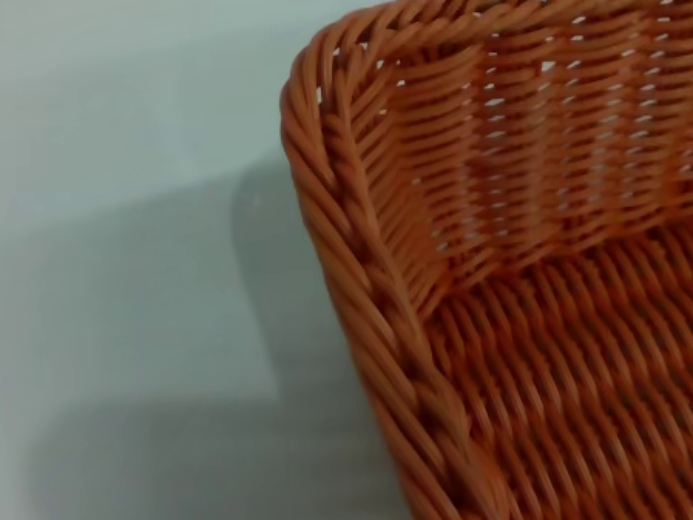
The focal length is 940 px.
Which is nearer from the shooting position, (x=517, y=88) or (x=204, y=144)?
(x=517, y=88)

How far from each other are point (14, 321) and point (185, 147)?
4.05 inches

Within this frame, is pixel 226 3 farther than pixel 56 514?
Yes

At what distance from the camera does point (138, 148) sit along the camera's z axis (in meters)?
0.40

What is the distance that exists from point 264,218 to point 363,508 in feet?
0.41

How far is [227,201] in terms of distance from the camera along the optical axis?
0.39 m

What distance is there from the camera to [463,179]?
13.50 inches

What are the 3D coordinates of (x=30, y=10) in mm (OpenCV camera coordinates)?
(-148, -117, 438)

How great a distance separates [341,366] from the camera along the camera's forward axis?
14.11 inches

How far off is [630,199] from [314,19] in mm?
167

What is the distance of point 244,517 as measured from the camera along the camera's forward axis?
12.94 inches

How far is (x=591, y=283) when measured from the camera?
0.37 m

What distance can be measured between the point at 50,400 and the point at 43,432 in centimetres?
1.3

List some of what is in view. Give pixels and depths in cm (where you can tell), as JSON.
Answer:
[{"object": "table", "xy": [50, 284], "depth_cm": 36.9}, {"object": "orange basket", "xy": [557, 284]}]

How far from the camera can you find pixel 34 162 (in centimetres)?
39.6

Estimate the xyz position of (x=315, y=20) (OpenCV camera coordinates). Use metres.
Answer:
(-0.014, -0.112, 0.440)

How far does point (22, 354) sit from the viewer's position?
1.162 ft
